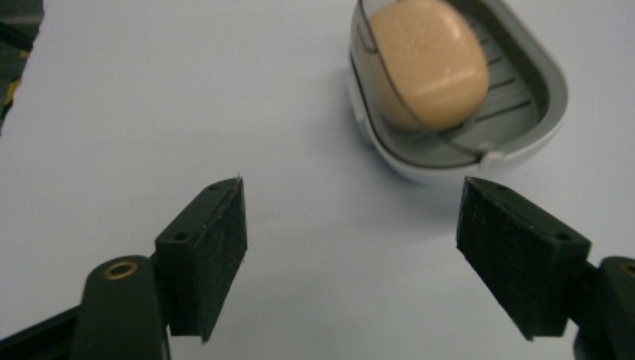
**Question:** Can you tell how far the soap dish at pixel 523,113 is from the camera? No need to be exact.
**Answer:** The depth is 6 in.

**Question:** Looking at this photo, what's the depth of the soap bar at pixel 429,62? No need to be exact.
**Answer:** It's about 6 in away.

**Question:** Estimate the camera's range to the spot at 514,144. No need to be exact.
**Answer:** 6 in.

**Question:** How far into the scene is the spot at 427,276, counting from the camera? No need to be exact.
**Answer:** Somewhere near 6 in.

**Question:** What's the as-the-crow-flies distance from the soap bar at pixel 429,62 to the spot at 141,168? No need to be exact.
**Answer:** It comes to 6 in.

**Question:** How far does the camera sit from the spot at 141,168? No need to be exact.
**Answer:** The spot at 141,168 sits about 7 in away.

